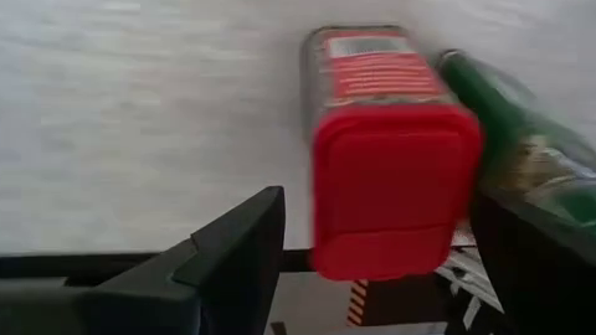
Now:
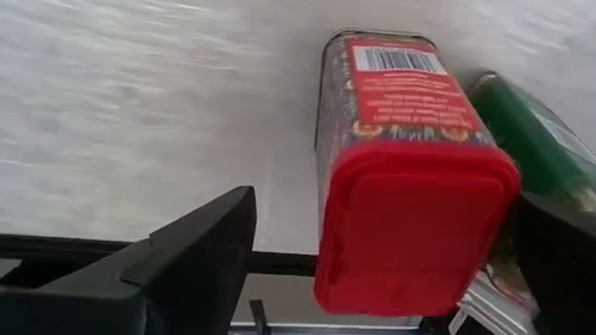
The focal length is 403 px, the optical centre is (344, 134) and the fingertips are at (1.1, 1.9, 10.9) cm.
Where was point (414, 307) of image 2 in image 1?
[403, 266]
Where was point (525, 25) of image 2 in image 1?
[484, 7]
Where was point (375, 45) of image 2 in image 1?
[349, 36]
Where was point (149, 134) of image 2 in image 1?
[151, 145]
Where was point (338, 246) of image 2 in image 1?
[324, 210]
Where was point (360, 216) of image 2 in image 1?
[341, 178]
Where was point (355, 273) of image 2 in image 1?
[345, 237]
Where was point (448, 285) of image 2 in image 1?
[433, 240]
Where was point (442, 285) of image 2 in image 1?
[427, 241]
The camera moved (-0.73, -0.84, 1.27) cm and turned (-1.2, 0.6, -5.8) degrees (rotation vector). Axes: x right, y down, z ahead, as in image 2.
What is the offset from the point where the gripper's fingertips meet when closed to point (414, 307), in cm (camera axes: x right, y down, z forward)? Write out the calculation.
Same point in image 1: (403, 266)
Lens distortion: small
Without the rotation = (403, 266) rotated by (1.2, -0.6, 5.8) degrees = (385, 262)
Shift in y = 262 - 307 = -45 px
Pixels from centre = 262 - 134 = 128 px
Depth = (focal length × move down - pixels from centre × move ahead) / shift = (403 × (-0.84) - 128 × 1.27) / (-45) = (-338.52 - 162.56) / (-45) = -501.08 / (-45) = 11.1 cm
Right of the camera = (x - centre x) × depth / focal length = (414 - 344) × 11.1 / 403 = 1.9 cm
Down from the camera = (y - centre y) × depth / focal length = (307 - 134) × 11.1 / 403 = 4.8 cm
From the fingertips = (right, down, depth) - fingertips = (1.9, 4.8, 11.1) - (1.1, 1.9, 10.9) = (0.8, 2.9, 0.2) cm
Between the fingers? no
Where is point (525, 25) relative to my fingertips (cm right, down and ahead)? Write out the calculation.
Same point in image 1: (484, 7)
Lens distortion: small
Without the rotation = (484, 7) rotated by (1.2, -0.6, 5.8) degrees = (493, 13)
Shift in x = 493 - 525 = -32 px
Pixels from centre = 493 - 344 = 149 px
Depth = (focal length × move right - pixels from centre × move ahead) / shift = (403 × (-0.73) - 149 × 1.27) / (-32) = (-294.19 - 189.23) / (-32) = -483.42 / (-32) = 15.1 cm
Right of the camera = (x - centre x) × depth / focal length = (525 - 344) × 15.1 / 403 = 6.8 cm
Down from the camera = (y - centre y) × depth / focal length = (25 - 134) × 15.1 / 403 = -4.1 cm
From the fingertips = (right, down, depth) - fingertips = (6.8, -4.1, 15.1) - (1.1, 1.9, 10.9) = (5.7, -6.0, 4.2) cm
Between the fingers? no
